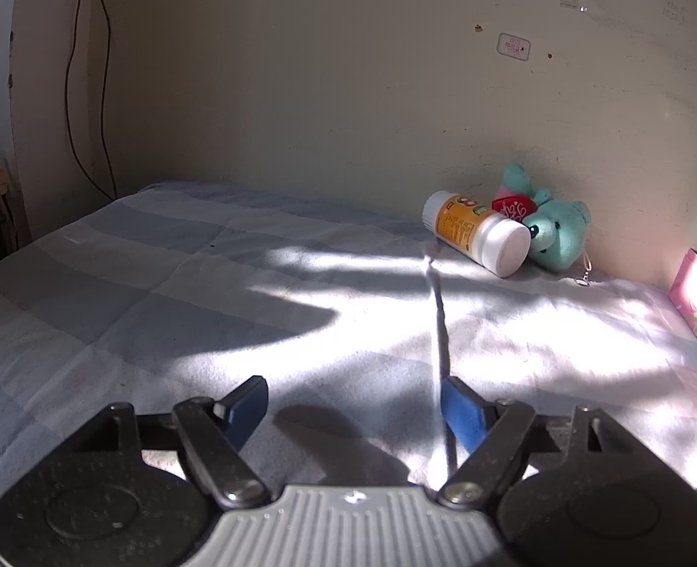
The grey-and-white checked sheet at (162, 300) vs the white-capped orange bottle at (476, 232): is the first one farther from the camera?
no
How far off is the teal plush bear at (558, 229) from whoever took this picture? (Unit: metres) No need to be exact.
0.31 metres
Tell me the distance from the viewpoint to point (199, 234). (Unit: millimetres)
314 millimetres
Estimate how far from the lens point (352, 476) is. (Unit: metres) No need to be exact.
0.14 metres
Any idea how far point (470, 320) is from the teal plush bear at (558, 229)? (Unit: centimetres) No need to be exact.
16 centimetres
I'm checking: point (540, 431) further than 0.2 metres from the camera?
no
